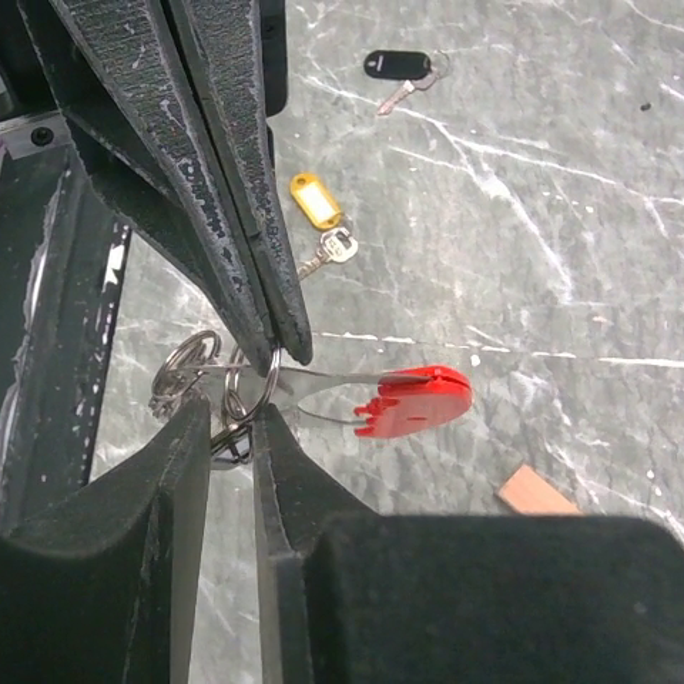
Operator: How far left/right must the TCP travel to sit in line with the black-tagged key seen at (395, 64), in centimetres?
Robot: right: 11.1
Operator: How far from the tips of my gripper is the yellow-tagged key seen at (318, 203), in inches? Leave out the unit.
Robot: 12.6
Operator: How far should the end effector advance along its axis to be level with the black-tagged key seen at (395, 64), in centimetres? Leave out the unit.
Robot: 36.9
